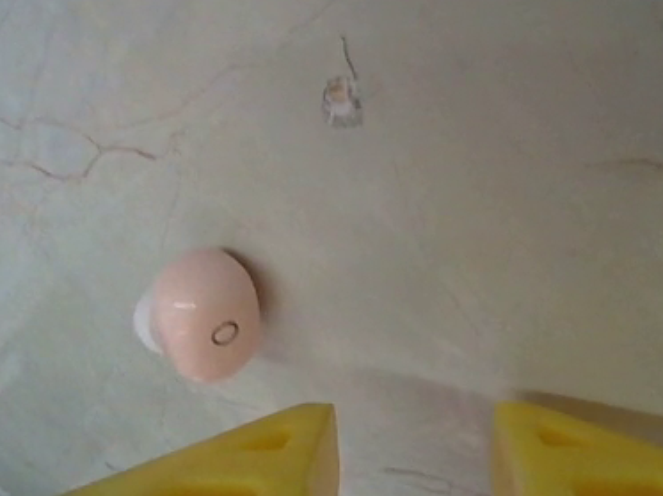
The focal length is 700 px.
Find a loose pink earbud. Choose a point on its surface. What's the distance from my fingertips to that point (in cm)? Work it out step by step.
Where the fingertips would meet: pixel (411, 438), depth ~ 9.3 cm
Loose pink earbud: pixel (205, 315), depth ~ 10.1 cm
Ahead = object depth - fingertip depth = 10.1 - 9.3 = 0.8 cm
Right of the fingertips ~ -3.0 cm
Down from the fingertips ~ -1.5 cm
Straight-line distance = sqrt(ahead**2 + right**2 + down**2) = sqrt(0.8**2 + (-3.0)**2 + (-1.5)**2) = 3.4 cm
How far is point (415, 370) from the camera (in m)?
0.10
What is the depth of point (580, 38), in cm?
6.4
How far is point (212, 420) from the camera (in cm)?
14.1
